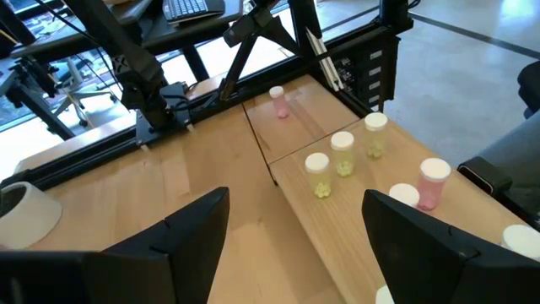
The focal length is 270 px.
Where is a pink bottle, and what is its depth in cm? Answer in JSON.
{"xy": [435, 169], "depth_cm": 26.8}
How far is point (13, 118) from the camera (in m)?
2.914
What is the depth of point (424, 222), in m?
0.074
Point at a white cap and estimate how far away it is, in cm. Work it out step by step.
Location: (317, 160)
Opposite edges: (305, 163), (328, 163)
Apparent size = 328 - 305 = 23 px
Physical size ≈ 2.7 cm
Distance = focal length · physical size / apparent size = 270 · 2.7 / 23 = 31.7 cm
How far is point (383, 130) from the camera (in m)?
0.336
